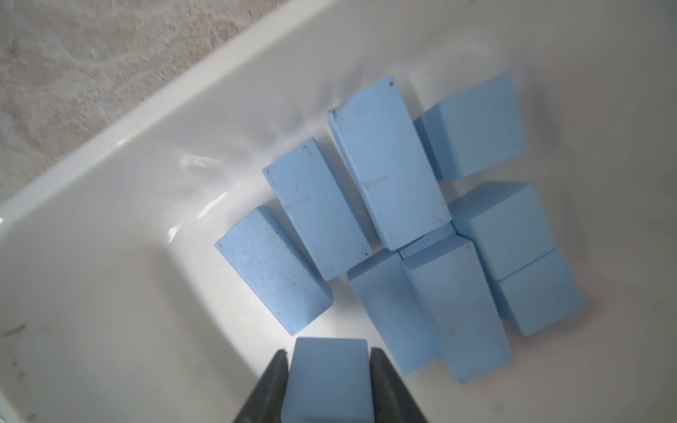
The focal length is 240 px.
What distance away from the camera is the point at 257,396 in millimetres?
66

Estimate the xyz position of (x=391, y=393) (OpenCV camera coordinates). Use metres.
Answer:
(0.016, 0.050, 0.068)

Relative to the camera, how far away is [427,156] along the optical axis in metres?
0.12

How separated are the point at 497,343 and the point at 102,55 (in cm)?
24.1

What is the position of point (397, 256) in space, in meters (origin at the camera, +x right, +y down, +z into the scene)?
(0.028, 0.021, 0.115)

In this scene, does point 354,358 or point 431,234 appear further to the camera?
point 431,234

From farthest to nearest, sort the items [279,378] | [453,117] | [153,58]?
[153,58], [453,117], [279,378]

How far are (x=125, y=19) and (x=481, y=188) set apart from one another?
203mm

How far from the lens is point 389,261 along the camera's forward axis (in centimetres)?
11.4

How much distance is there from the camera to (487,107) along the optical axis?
0.337 ft

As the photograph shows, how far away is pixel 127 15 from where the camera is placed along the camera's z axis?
0.12 metres

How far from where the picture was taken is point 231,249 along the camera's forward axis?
4.56 inches

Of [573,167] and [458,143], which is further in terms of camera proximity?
[573,167]

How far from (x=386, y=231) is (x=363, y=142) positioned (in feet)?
0.12

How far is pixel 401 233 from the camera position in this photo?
0.11m

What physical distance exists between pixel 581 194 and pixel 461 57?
10.2 cm

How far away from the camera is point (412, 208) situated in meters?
0.11

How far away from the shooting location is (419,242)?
0.387ft

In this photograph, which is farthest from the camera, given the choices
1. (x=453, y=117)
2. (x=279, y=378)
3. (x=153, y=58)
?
(x=153, y=58)

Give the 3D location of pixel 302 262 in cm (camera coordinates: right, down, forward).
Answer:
(-1.9, 2.5, 12.1)

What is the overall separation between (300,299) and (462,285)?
0.08 m

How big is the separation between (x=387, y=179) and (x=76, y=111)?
166 millimetres

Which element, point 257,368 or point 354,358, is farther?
point 257,368
